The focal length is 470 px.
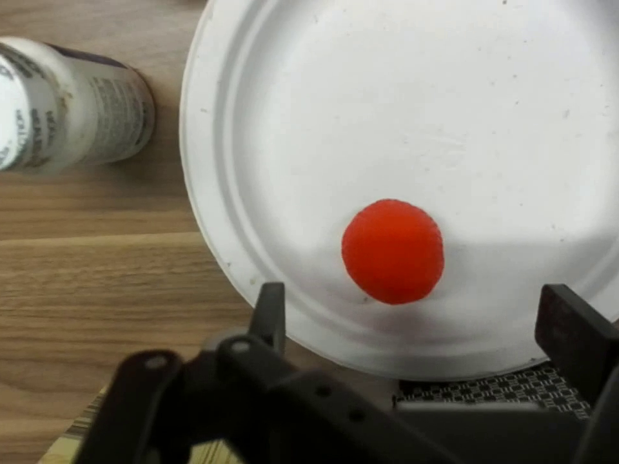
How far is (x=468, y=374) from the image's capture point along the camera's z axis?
0.222m

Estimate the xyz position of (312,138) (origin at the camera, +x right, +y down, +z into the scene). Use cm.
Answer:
(0.1, -4.3, 21.6)

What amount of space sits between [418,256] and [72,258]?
17.4cm

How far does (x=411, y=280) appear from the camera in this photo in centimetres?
18.5

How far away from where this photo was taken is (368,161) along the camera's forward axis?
0.706 ft

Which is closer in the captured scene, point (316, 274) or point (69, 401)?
point (316, 274)

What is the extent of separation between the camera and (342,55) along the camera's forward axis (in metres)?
0.205

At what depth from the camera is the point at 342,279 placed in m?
0.229

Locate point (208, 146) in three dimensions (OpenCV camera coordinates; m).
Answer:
(-0.043, -0.036, 0.203)

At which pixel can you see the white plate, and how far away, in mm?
(450, 115), 206 mm

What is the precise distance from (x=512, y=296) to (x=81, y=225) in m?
0.214

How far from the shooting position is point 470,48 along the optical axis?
197 millimetres

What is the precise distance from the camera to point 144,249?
0.784ft

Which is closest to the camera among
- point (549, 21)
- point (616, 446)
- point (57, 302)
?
point (616, 446)

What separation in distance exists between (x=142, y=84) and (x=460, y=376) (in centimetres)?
19.8

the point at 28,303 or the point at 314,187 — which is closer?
the point at 314,187

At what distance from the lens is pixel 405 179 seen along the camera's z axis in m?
0.215

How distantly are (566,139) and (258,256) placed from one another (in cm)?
14.5
